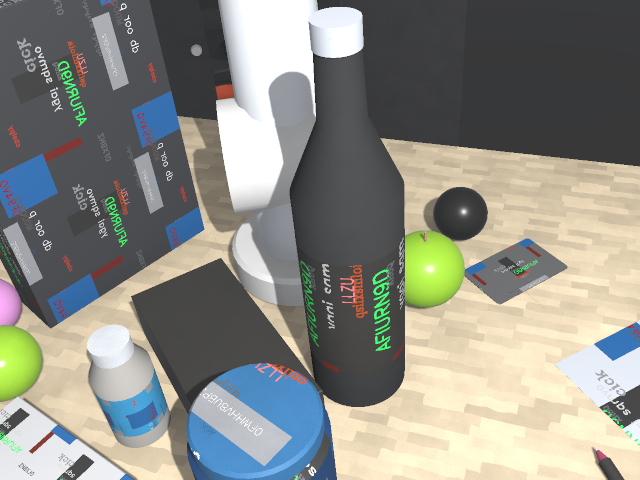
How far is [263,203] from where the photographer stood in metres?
0.572

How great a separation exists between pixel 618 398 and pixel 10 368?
0.477 meters

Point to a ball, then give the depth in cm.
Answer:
(460, 213), 64.9 cm

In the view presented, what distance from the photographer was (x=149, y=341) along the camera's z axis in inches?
23.68

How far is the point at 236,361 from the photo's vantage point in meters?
0.521

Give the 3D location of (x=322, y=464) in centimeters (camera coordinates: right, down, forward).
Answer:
(0.1, 12.4, 37.6)

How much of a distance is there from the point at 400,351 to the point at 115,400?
0.214 meters

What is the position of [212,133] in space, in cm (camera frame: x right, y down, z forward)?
(-14.0, -13.9, 88.9)

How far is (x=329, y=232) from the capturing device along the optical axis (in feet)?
1.407

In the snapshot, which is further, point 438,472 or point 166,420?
point 166,420

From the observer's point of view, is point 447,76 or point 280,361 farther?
point 447,76

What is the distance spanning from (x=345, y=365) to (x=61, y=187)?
0.287 metres

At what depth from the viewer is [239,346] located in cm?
53.3

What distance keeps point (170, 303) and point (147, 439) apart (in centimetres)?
11.3

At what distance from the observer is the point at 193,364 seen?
1.713 feet

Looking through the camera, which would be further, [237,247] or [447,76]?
[447,76]

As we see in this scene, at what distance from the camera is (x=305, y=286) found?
19.04 inches

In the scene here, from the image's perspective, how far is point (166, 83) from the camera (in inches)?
24.40
